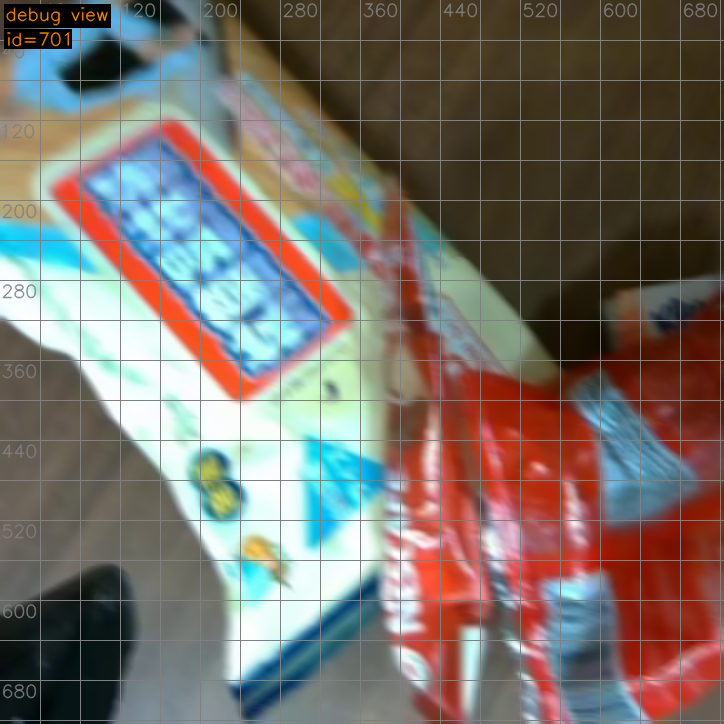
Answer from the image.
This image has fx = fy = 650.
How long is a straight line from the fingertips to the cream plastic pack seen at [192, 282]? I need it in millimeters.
Looks like 124 millimeters.

